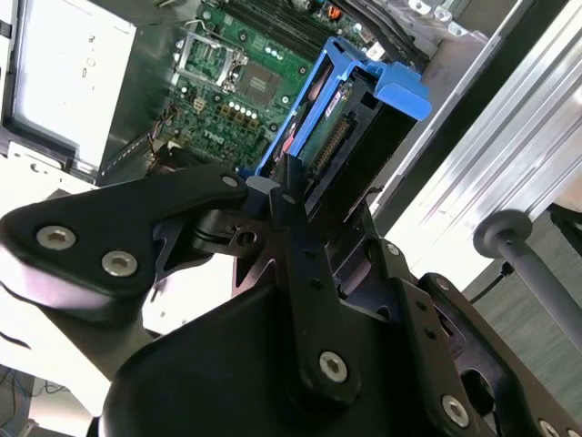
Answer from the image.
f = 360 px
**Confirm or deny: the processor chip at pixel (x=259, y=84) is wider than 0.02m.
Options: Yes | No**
Yes

